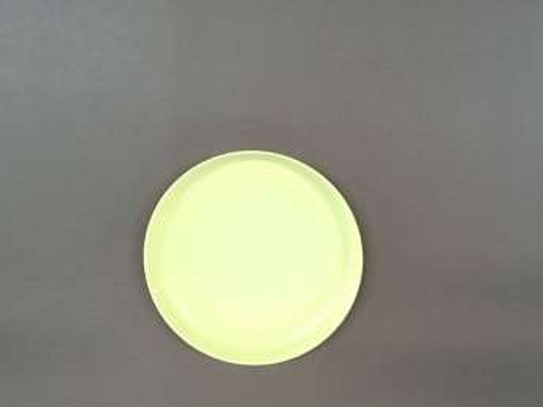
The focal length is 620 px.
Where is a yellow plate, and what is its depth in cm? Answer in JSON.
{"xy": [254, 238], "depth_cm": 52.3}
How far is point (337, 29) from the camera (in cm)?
49.2
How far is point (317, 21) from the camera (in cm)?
49.1
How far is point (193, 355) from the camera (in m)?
0.55
